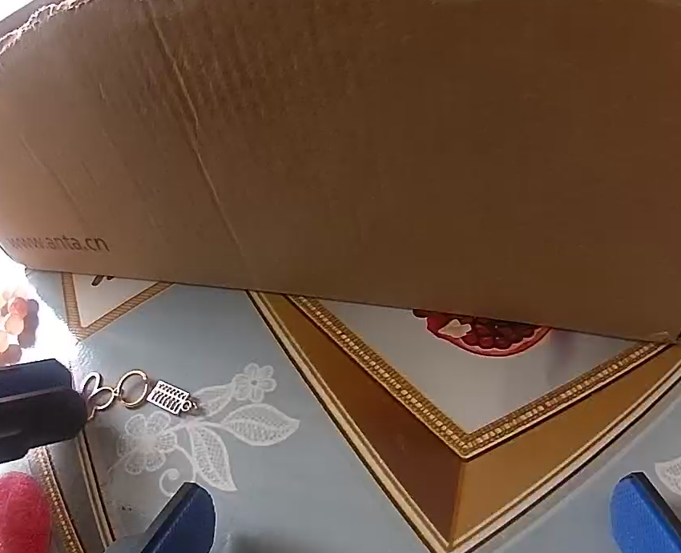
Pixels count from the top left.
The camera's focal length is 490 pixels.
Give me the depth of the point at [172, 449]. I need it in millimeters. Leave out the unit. 135
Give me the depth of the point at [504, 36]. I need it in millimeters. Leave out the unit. 80
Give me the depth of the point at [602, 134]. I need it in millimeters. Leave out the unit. 87
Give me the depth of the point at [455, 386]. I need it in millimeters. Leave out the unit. 132
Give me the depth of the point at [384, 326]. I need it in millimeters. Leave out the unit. 150
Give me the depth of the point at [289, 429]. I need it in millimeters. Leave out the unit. 132
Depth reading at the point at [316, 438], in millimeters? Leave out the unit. 129
